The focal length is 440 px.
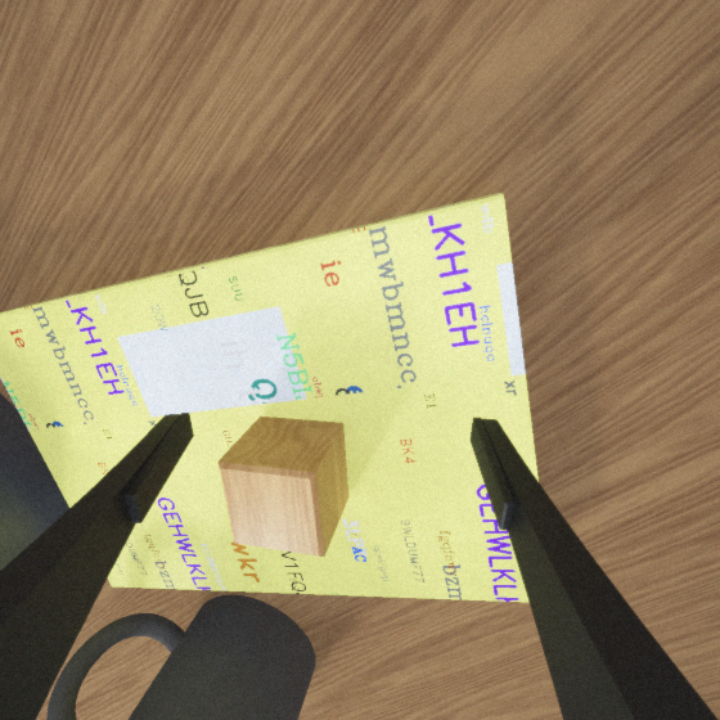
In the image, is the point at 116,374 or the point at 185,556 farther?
the point at 185,556

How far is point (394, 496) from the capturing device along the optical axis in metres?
0.155

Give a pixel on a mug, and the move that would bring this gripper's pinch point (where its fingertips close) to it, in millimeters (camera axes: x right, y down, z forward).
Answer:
(207, 664), offset (-61, 120, 74)

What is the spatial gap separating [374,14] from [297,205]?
5.8cm

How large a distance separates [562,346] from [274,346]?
0.096 m

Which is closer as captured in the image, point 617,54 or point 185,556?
point 617,54

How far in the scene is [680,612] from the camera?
0.171m

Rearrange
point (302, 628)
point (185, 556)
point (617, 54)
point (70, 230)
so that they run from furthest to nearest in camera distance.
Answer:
point (302, 628)
point (185, 556)
point (70, 230)
point (617, 54)

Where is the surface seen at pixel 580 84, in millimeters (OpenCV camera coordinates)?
(60, -75, 118)

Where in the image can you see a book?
(306, 351)

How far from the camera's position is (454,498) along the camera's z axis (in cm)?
14.9

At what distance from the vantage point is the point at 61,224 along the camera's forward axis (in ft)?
0.573

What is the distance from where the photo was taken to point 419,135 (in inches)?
5.20

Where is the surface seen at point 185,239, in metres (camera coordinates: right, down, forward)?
(-0.065, -0.045, 0.164)

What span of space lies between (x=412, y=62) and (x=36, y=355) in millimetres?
172

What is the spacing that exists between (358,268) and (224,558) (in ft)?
0.465

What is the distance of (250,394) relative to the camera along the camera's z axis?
154mm

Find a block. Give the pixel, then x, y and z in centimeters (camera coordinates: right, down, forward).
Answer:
[286,484], at (-2.1, 3.5, 12.4)

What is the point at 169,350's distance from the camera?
156 millimetres

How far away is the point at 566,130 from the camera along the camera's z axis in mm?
123
